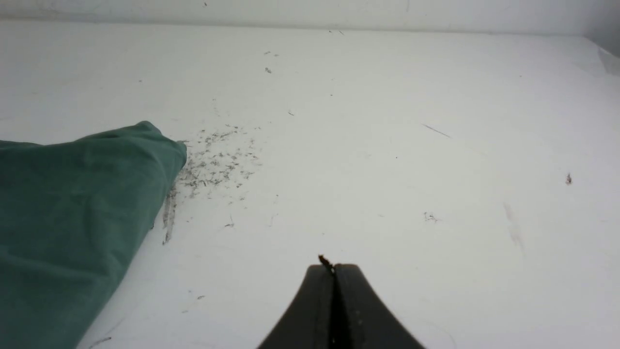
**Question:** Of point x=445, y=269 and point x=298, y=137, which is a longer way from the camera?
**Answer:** point x=298, y=137

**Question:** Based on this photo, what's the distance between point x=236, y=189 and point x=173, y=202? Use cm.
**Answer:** 5.5 cm

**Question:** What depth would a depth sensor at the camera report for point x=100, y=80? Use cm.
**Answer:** 56.3 cm

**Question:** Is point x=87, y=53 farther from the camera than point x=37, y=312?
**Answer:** yes

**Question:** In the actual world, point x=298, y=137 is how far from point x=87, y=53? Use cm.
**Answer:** 37.5 cm

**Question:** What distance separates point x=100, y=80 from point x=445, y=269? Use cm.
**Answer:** 48.2 cm

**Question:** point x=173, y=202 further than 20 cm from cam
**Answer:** yes

